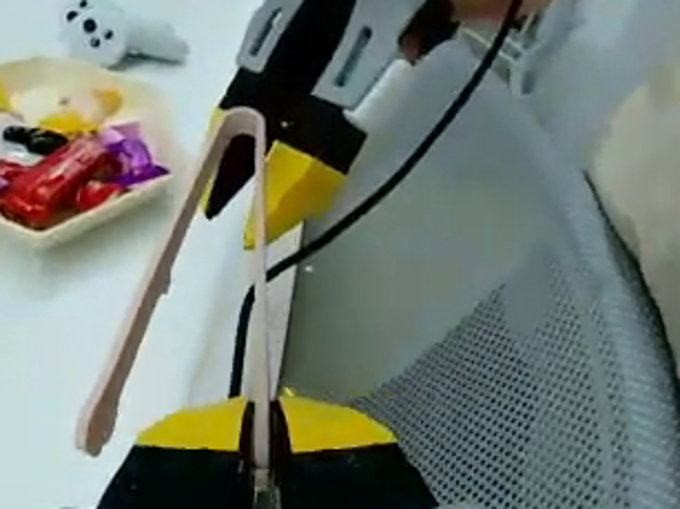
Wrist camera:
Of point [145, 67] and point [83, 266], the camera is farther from point [145, 67].
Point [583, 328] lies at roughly 19.6cm from the camera.
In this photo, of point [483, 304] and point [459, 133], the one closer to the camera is point [483, 304].
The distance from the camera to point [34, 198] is 21.6cm.
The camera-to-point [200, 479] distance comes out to 7.3cm.
